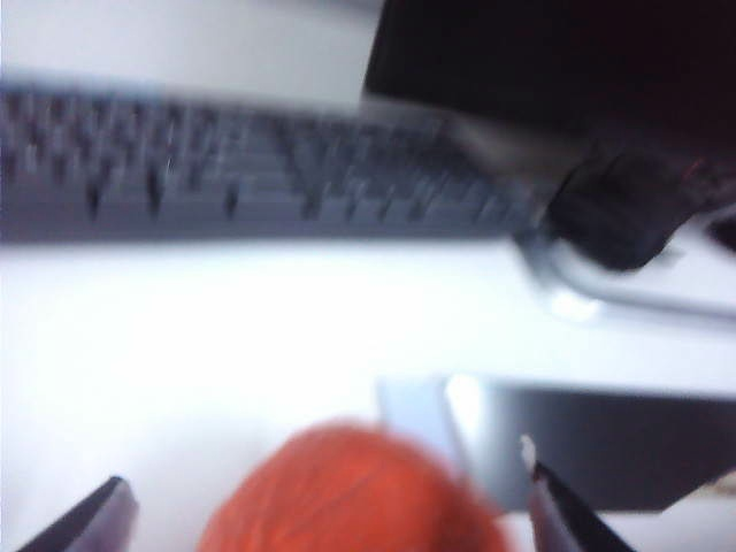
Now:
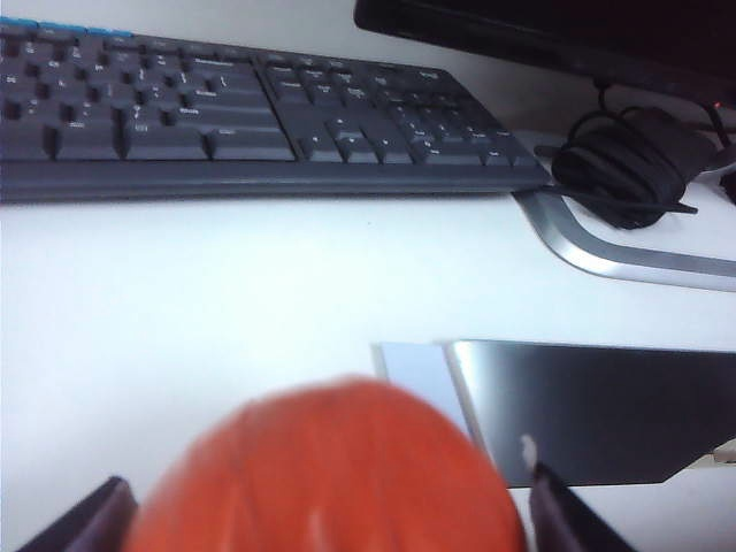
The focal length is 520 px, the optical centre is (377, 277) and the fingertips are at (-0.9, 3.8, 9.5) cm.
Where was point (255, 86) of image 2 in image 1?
[274, 136]
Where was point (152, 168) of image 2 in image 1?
[182, 213]
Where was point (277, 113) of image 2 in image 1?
[294, 160]
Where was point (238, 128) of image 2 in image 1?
[258, 174]
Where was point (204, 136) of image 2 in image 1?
[228, 183]
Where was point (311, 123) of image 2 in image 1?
[324, 170]
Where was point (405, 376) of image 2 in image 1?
[402, 411]
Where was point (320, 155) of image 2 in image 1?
[332, 201]
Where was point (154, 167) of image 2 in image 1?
[184, 212]
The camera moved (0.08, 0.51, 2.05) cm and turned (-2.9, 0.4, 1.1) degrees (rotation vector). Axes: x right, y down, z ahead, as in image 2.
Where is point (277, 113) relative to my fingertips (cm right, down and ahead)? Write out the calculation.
In image 1: (294, 160)
Lens distortion: small
With the camera's turn undone = (294, 160) rotated by (2.9, -0.4, -1.1) degrees = (287, 134)
Disparity in y = 134 − 113 = 21 px
Pixels from centre = 134 − 277 = -143 px
Depth = (focal length × move down − pixels from centre × move ahead) ÷ disparity = (520 × 0.51 − (-143) × 2.05) ÷ 21 = (265.2 − (-293.15)) ÷ 21 = 558.35 ÷ 21 = 26.6 cm
Right of the camera = (x − centre x) × depth ÷ focal length = (277 − 377) × 26.6 ÷ 520 = -5.1 cm
Down from the camera = (y − centre y) × depth ÷ focal length = (113 − 277) × 26.6 ÷ 520 = -8.4 cm
Offset = (right, down, depth) − fingertips = (-5.1, -8.4, 26.6) − (-0.9, 3.8, 9.5) = (-4.2, -12.2, 17.1) cm
Would the fingertips close on that exact spot? no
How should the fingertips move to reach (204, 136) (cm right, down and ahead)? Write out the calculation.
In image 1: (228, 183)
Lens distortion: small
With the camera's turn undone = (228, 183) rotated by (2.9, -0.4, -1.1) degrees = (220, 158)
Disparity in y = 158 − 136 = 22 px
Pixels from centre = 158 − 277 = -119 px
Depth = (focal length × move down − pixels from centre × move ahead) ÷ disparity = (520 × 0.51 − (-119) × 2.05) ÷ 22 = (265.2 − (-243.95)) ÷ 22 = 509.15 ÷ 22 = 23.1 cm
Right of the camera = (x − centre x) × depth ÷ focal length = (204 − 377) × 23.1 ÷ 520 = -7.7 cm
Down from the camera = (y − centre y) × depth ÷ focal length = (136 − 277) × 23.1 ÷ 520 = -6.3 cm
Offset = (right, down, depth) − fingertips = (-7.7, -6.3, 23.1) − (-0.9, 3.8, 9.5) = (-6.8, -10.1, 13.6) cm
Would the fingertips close on that exact spot? no
